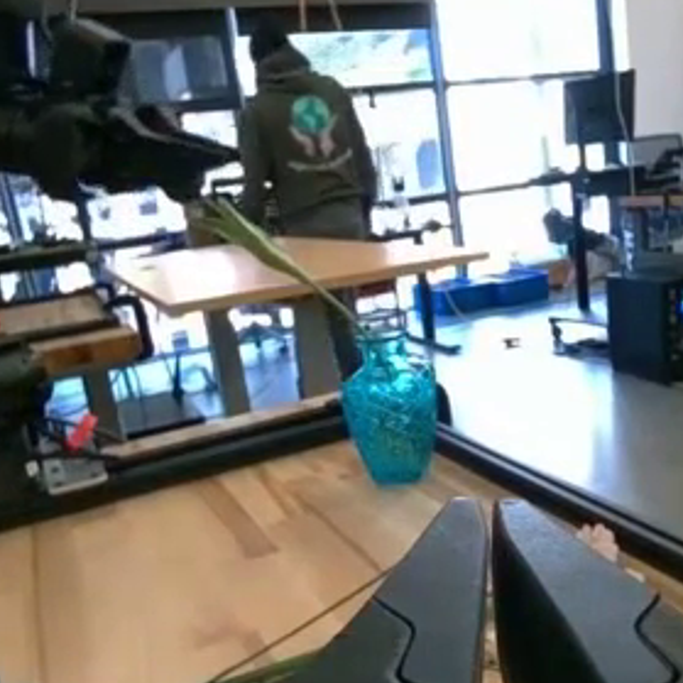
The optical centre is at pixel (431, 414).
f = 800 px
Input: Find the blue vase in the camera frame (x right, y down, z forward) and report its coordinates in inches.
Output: (-1.2, -0.4, 25.5)
